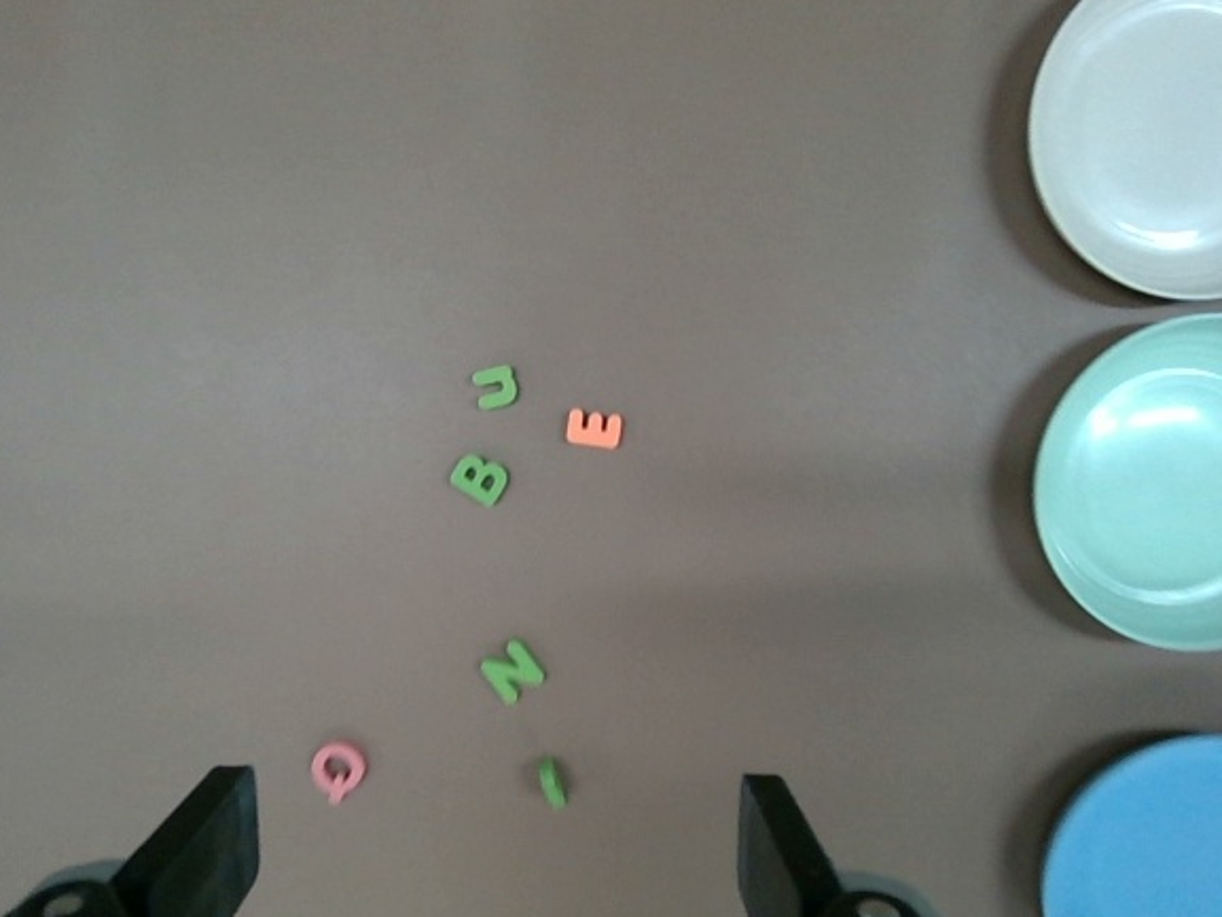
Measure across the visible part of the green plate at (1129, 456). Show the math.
Actual size: about 17.7 cm
Opposite edges: (1127, 339), (1127, 636)
Apparent size = 636 - 339 = 297 px
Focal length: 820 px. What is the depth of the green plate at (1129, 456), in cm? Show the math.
Distance from the camera = focal length * actual size / apparent size = 820 * 17.7 / 297 = 48.9 cm
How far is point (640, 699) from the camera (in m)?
0.519
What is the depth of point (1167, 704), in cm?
51.7
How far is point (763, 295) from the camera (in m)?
0.495
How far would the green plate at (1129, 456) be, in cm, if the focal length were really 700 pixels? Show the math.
Distance from the camera = focal length * actual size / apparent size = 700 * 17.7 / 297 = 41.7 cm
